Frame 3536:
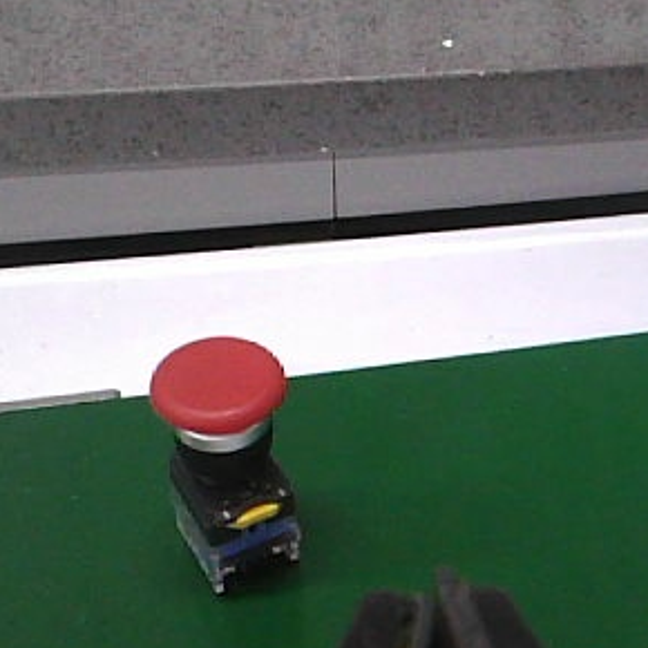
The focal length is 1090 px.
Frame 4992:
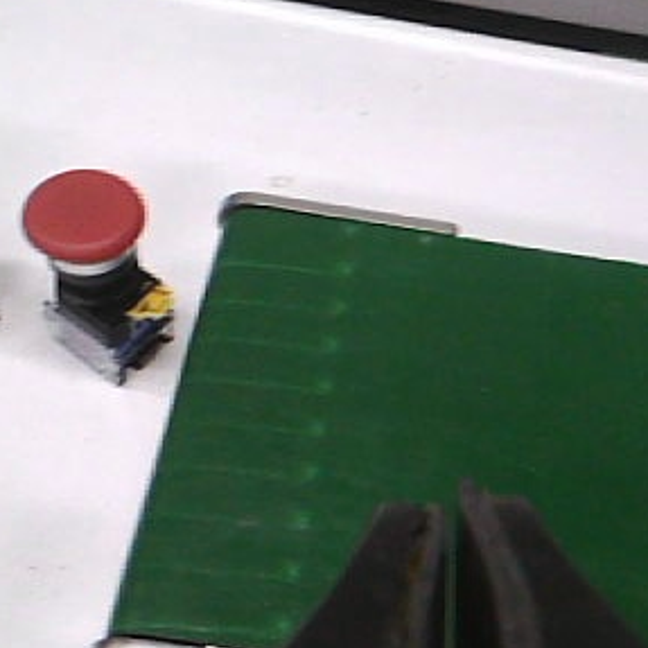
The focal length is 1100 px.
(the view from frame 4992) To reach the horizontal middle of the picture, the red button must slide right.
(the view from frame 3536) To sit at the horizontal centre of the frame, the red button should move right.
